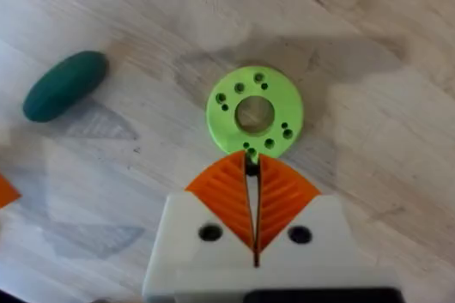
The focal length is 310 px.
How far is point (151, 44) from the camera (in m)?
0.288
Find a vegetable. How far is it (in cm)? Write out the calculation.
Pixel: (65, 85)
Edge pixels: (25, 114), (105, 55)
Apparent size = √((105 - 25)² + (114 - 55)²) = 99 px
True size ≈ 8.8 cm
Depth = focal length × true size / apparent size = 310 × 8.8 / 99 = 27.6 cm
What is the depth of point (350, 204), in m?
0.338
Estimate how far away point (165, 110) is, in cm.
30.6
